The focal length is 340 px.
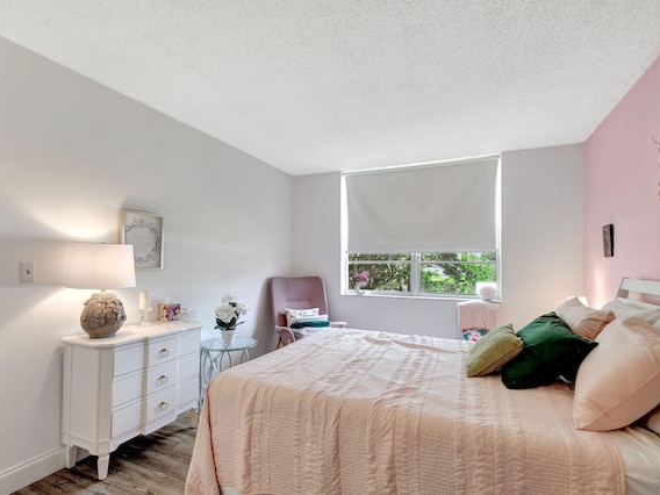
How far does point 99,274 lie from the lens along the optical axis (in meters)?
2.17

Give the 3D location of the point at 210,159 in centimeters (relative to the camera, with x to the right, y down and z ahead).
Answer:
(-123, -91, 352)

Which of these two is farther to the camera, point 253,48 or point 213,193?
point 213,193

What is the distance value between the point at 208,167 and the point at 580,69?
317 cm

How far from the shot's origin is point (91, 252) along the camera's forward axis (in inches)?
85.7

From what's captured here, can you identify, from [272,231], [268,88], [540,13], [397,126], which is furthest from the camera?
[272,231]

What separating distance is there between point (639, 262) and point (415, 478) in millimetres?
2248

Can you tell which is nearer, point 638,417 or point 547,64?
point 638,417

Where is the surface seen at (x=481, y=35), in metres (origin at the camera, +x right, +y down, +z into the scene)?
(0.85, -1.19, 1.90)

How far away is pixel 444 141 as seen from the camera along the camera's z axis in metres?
3.54

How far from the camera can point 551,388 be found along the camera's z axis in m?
1.71

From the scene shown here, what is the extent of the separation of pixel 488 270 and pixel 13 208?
4363 millimetres

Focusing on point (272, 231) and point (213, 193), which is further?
point (272, 231)

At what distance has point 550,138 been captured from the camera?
11.4ft

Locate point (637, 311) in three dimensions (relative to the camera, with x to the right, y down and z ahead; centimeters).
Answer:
(171, 36, 189)

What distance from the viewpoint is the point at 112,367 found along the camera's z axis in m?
2.10

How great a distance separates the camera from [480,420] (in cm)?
137

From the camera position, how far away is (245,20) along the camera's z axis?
71.3 inches

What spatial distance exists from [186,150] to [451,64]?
2388 mm

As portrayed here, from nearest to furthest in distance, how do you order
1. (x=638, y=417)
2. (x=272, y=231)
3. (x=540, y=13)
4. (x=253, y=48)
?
1. (x=638, y=417)
2. (x=540, y=13)
3. (x=253, y=48)
4. (x=272, y=231)

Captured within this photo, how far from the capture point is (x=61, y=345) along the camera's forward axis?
2.24 m

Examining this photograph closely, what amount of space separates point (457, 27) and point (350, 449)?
218 cm

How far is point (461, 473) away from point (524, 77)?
2.42 metres
